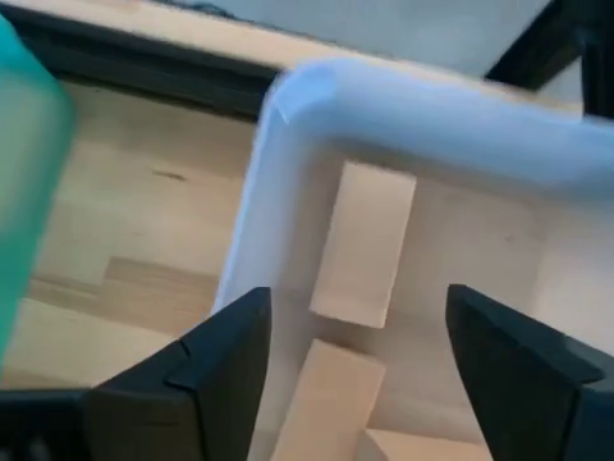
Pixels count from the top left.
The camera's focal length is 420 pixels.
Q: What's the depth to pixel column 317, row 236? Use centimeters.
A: Approximately 18.0 cm.
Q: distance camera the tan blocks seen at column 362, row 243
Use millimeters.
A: 163 mm, roughly.
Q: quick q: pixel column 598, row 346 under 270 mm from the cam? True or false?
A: True.
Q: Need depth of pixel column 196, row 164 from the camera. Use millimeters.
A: 188 mm or so.
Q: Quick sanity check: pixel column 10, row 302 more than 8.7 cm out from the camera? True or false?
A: True.
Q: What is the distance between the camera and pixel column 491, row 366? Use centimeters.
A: Roughly 8.1 cm from the viewpoint.
